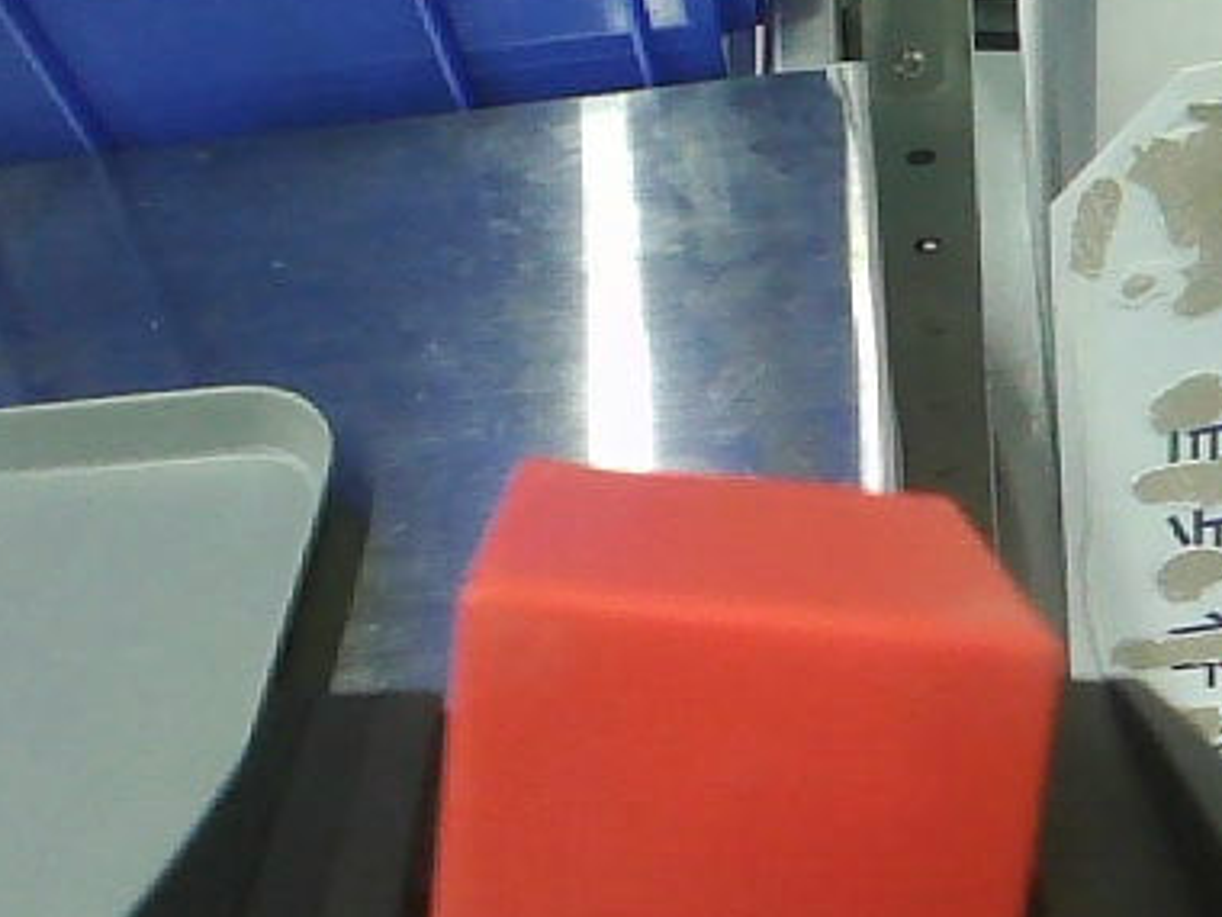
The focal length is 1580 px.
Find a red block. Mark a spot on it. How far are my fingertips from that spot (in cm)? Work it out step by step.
Where the fingertips would meet: pixel (699, 749), depth: about 12.0 cm
Red block: pixel (750, 706), depth: about 9.2 cm
Forward = object depth - fingertip depth = 9.2 - 12.0 = -2.8 cm
Right of the fingertips: about 0.3 cm
Down from the fingertips: about -0.9 cm
Total distance = sqrt(forward^2 + right^2 + down^2) = sqrt((-2.8)^2 + 0.3^2 + (-0.9)^2) = 3.0 cm
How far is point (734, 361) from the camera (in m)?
0.423
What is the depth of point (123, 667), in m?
0.372
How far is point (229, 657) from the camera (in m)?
0.369
